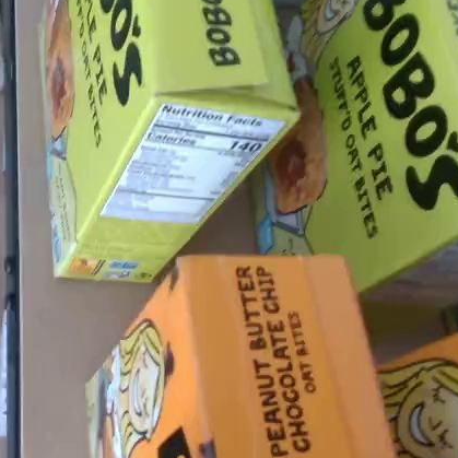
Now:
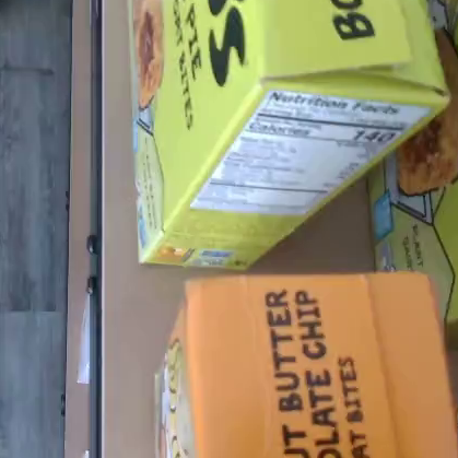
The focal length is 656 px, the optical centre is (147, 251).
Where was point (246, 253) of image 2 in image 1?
[150, 263]
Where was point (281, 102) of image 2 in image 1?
[171, 114]
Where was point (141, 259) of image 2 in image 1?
[56, 273]
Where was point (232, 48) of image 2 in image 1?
[131, 74]
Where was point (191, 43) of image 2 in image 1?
[98, 75]
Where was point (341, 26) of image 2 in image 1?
[215, 56]
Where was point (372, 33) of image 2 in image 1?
[238, 62]
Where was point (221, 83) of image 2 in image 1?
[123, 103]
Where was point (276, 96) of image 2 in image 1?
[167, 109]
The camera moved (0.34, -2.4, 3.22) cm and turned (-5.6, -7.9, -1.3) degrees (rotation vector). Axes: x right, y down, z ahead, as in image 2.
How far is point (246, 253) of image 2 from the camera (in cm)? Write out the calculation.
Same point in image 1: (150, 263)
Lens distortion: small
Corrected for the turn = (150, 263) rotated by (5.6, 7.9, 1.3) degrees = (242, 200)
Shift in y = 200 - 253 = -53 px
Pixels from centre = 200 - 251 = -51 px
Depth = (focal length * move down - pixels from centre * move ahead) / shift = (656 * (-2.4) - (-51) * 3.22) / (-53) = (-1574.4 - (-164.22)) / (-53) = -1410.18 / (-53) = 26.6 cm
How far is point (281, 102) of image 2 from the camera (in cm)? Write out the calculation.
Same point in image 1: (171, 114)
Lens distortion: small
Corrected for the turn = (171, 114) rotated by (5.6, 7.9, 1.3) degrees = (269, 44)
Shift in y = 44 - 102 = -58 px
Pixels from centre = 44 - 251 = -207 px
Depth = (focal length * move down - pixels from centre * move ahead) / shift = (656 * (-2.4) - (-207) * 3.22) / (-58) = (-1574.4 - (-666.54)) / (-58) = -907.86 / (-58) = 15.7 cm
